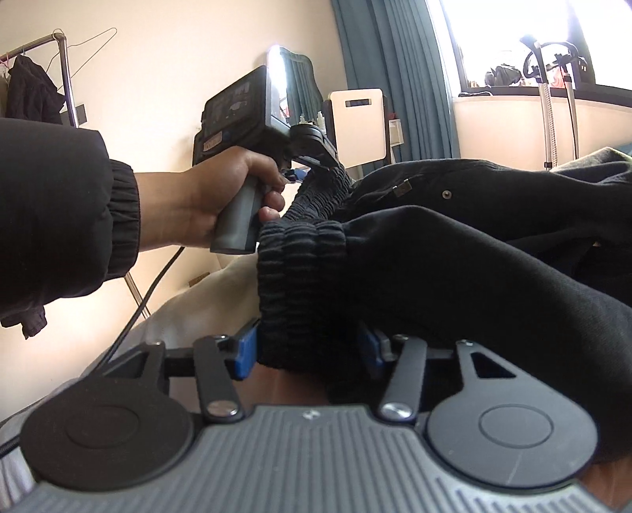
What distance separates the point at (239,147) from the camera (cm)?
It's roughly 24.0 centimeters from the lens.
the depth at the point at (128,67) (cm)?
The camera is 90.4 centimeters from the point at (128,67).
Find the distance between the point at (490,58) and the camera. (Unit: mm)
It's 1251 millimeters away.
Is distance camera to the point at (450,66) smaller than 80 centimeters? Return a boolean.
false
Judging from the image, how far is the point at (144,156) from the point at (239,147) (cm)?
My estimate is 111.9 centimeters.
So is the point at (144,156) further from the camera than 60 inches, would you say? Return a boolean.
false
